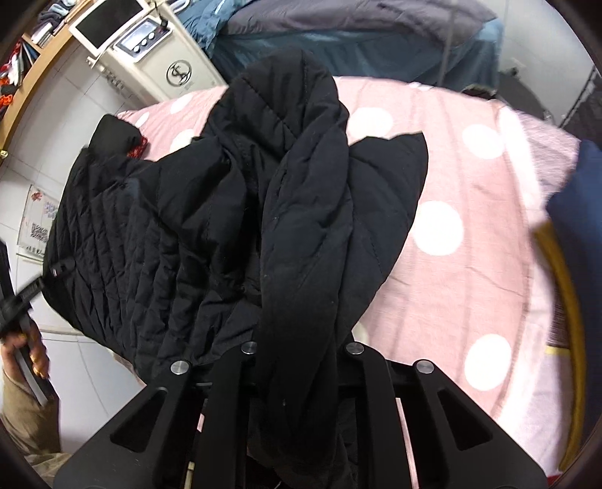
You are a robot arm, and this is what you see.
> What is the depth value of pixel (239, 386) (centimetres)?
It's 6.2 cm away.
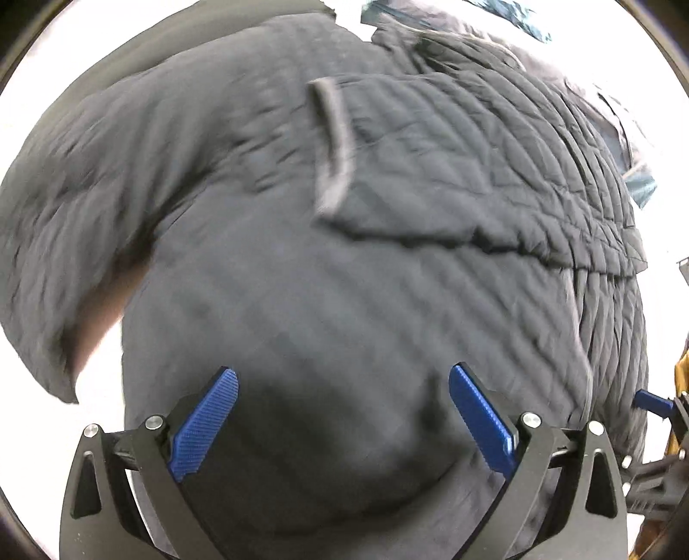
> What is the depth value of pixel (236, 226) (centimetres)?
It's 15.1 cm away.
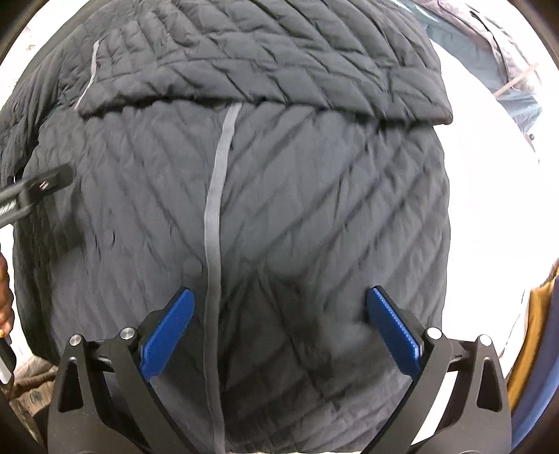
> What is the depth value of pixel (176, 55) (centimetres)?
It's 17.3 cm away.
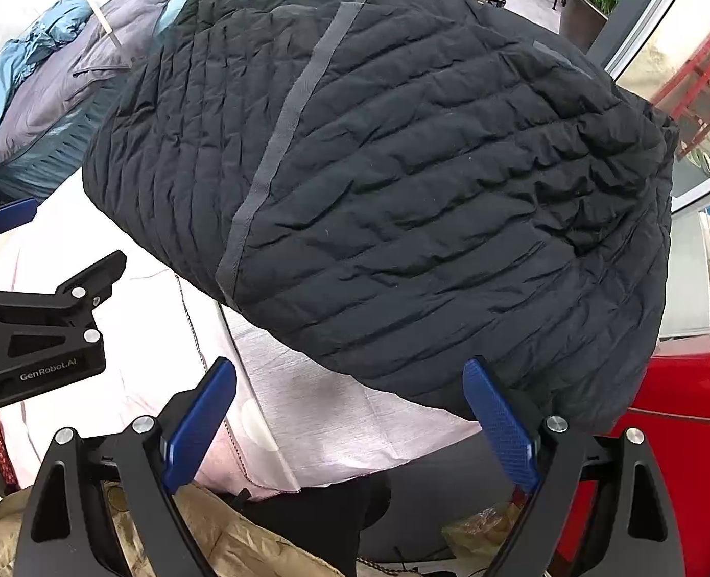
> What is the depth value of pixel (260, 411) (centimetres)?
It's 35.0 cm away.
